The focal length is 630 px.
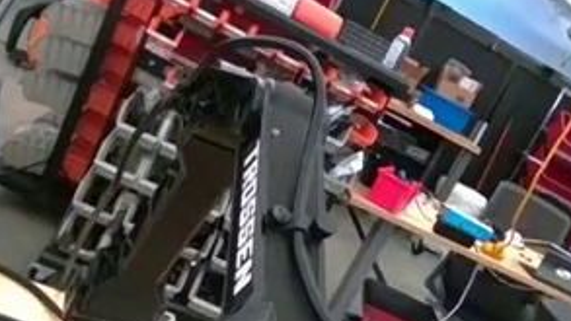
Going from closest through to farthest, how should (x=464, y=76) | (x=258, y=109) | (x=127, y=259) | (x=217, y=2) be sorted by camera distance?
(x=258, y=109) → (x=127, y=259) → (x=217, y=2) → (x=464, y=76)

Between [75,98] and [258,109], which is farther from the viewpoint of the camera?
[75,98]

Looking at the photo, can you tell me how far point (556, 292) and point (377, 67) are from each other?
3.754ft

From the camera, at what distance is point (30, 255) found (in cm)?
230.0

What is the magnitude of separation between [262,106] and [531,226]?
2.928 meters

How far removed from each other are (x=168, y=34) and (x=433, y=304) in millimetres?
1666

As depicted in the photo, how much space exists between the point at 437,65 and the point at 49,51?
9.919 ft

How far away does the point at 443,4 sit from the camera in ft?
16.152

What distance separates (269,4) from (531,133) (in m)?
3.280

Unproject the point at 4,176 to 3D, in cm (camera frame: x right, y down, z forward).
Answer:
(-111.7, 7.0, 263.1)

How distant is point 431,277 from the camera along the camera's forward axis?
305.9 cm

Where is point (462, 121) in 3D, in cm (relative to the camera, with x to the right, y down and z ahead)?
(128.0, -27.6, 446.6)

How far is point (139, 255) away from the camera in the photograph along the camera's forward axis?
55.5 cm

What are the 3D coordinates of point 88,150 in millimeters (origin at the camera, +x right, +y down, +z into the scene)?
(-768, -32, 2574)

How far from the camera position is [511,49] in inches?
193.48

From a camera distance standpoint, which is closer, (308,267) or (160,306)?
(308,267)

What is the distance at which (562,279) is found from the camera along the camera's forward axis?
2.407m

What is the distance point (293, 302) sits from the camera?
0.934 feet

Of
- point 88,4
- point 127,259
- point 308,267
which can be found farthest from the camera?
point 88,4

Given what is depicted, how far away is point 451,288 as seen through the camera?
2.846m

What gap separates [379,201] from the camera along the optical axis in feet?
7.630

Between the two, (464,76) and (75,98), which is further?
(464,76)

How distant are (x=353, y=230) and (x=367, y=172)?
6.277ft
